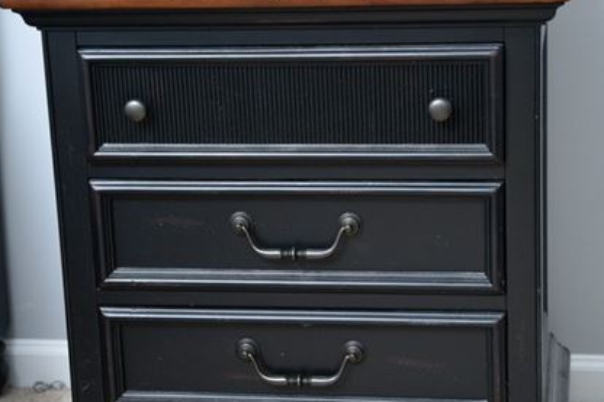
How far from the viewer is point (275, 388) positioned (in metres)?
1.56

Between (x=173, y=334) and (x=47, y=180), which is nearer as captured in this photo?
(x=173, y=334)

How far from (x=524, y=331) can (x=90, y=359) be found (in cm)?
49

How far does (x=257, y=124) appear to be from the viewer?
148cm

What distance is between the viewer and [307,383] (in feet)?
5.09

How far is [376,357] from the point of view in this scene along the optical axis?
1.54 m

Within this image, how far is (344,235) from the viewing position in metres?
1.50

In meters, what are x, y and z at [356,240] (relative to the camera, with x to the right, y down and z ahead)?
(0.06, 0.04, 1.50)

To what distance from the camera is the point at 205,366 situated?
1.57 metres

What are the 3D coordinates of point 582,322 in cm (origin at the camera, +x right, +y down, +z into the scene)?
(37, 16, 184)

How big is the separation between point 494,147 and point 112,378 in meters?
0.51

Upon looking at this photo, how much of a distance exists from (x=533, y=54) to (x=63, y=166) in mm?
520

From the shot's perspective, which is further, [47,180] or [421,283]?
[47,180]

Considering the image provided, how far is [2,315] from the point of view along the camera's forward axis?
1.95 meters

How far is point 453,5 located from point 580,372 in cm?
67

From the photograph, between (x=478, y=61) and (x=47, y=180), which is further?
(x=47, y=180)

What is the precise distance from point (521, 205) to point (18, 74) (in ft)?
2.52

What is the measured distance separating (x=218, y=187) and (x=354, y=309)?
7.9 inches

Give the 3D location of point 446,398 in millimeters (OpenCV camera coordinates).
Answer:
(159, 218, 1534)

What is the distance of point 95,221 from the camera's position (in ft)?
5.05

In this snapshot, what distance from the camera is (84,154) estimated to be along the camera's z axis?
151 cm
